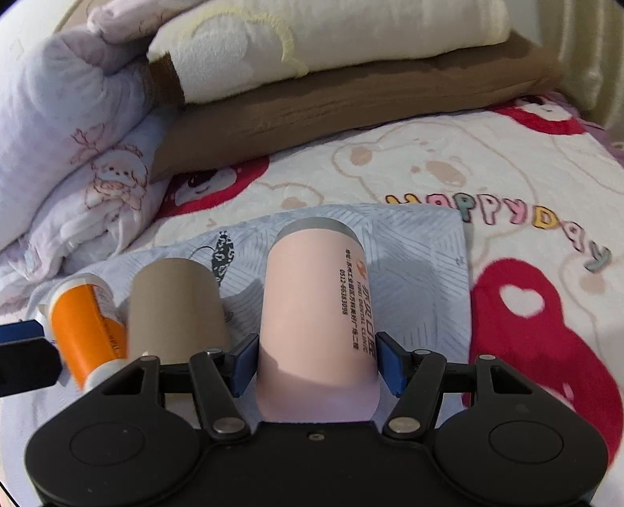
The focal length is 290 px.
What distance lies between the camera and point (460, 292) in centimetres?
20.0

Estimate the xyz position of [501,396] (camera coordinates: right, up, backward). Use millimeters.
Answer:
(49, -36, -58)

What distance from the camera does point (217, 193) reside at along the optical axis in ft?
1.28

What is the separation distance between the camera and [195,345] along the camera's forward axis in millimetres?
147

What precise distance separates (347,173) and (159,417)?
1.046ft

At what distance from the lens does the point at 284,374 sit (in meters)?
0.11

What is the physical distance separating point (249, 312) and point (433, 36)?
1.304 feet

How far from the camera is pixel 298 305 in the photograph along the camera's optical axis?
0.404 ft

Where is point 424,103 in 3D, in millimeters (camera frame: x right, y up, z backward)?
(154, 210, -353)

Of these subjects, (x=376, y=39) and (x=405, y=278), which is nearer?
(x=405, y=278)

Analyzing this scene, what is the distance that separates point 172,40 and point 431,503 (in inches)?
17.03

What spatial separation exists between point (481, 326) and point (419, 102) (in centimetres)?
31.0

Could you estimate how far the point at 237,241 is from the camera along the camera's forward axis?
28.0cm

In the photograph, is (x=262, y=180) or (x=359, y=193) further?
(x=262, y=180)

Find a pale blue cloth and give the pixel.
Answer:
(417, 250)

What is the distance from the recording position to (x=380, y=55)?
1.052 ft

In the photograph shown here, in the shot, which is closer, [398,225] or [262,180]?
[398,225]

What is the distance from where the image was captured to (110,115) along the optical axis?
0.995 ft
